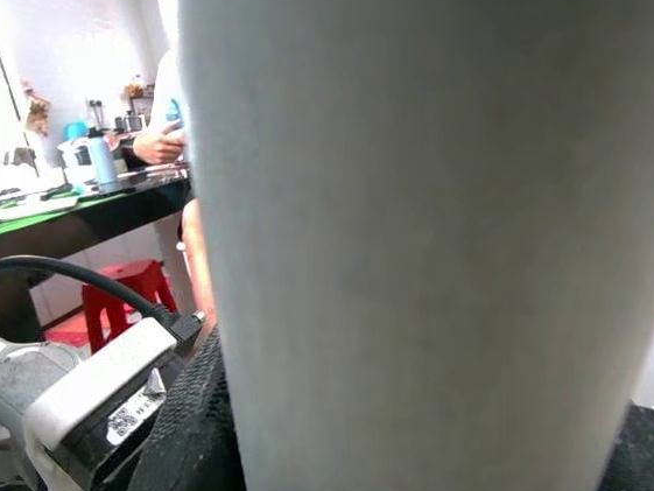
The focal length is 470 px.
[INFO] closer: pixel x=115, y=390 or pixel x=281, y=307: pixel x=281, y=307
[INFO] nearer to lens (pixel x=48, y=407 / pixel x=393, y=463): pixel x=393, y=463
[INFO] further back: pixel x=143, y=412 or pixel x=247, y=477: pixel x=143, y=412
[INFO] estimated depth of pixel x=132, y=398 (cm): 15
